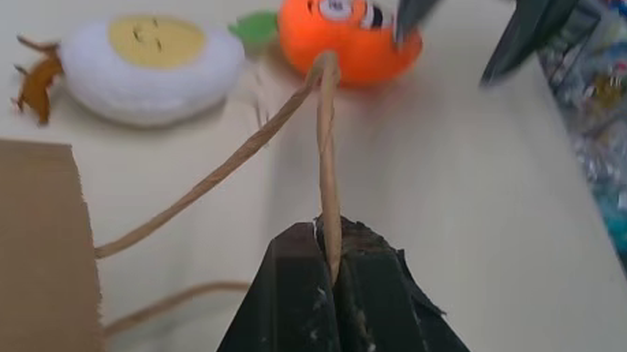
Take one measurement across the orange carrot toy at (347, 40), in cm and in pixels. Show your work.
Actual span ≈ 8.5 cm
Opposite edges: (277, 20), (416, 60)
Span in the image = √((416 - 277)² + (60 - 20)²) = 145 px
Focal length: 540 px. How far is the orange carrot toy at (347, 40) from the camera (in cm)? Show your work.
Depth = focal length · actual span / span in the image = 540 · 8.5 / 145 = 31.7 cm
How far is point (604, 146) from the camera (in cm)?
107.3
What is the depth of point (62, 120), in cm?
27.9
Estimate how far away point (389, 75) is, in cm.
31.8
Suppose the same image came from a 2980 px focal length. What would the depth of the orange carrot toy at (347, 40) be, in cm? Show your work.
Depth = focal length · actual span / span in the image = 2980 · 8.5 / 145 = 174.7 cm
